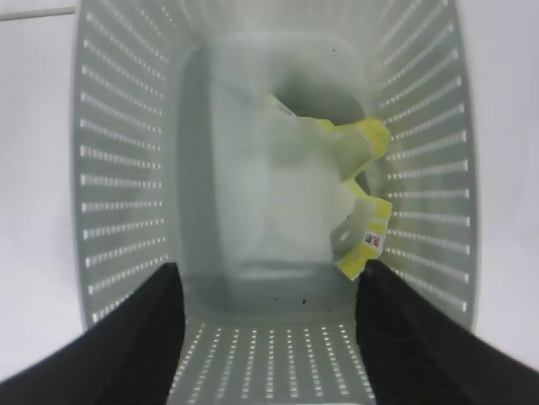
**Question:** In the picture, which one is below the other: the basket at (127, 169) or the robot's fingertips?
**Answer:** The robot's fingertips

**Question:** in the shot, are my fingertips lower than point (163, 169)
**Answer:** Yes

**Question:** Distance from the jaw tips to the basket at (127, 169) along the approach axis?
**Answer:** 10.0 cm

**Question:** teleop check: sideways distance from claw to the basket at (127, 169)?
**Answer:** Left 7.0 cm

